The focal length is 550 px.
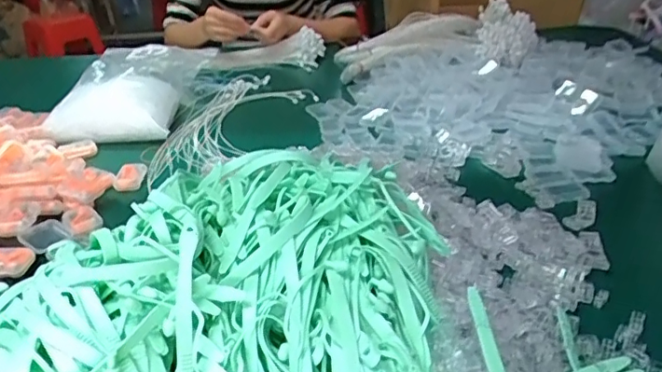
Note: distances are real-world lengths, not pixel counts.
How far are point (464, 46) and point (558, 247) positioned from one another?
68.0 cm

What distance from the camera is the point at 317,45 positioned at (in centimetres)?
127.7

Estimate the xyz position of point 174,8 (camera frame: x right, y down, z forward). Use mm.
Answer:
(-404, -458, 1412)

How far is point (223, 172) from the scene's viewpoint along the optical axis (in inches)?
23.89

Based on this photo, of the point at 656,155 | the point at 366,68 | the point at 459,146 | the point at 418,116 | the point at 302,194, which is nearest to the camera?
the point at 302,194

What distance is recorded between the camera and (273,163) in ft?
1.996

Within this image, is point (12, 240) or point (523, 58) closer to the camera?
point (12, 240)

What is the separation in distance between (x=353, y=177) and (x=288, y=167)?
0.082 metres

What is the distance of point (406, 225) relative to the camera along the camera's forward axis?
20.61 inches

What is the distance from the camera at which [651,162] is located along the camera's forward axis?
72.2 centimetres

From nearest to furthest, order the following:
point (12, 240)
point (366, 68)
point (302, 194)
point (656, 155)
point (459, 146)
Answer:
point (302, 194)
point (12, 240)
point (656, 155)
point (459, 146)
point (366, 68)

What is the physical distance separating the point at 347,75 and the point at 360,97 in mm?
89

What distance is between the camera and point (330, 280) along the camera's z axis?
474 mm

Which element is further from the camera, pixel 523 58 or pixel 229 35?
pixel 229 35

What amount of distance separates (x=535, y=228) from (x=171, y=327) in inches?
15.67

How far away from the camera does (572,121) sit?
832mm

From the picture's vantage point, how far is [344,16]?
1508 millimetres

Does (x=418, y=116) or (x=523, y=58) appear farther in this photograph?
(x=523, y=58)

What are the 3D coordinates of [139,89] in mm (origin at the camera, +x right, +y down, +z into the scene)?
(-326, -165, 929)

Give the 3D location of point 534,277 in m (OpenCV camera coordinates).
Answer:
(0.200, 0.090, 0.536)

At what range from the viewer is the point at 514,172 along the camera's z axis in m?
0.744

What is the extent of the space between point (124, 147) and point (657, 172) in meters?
0.778

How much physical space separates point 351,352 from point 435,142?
473 mm
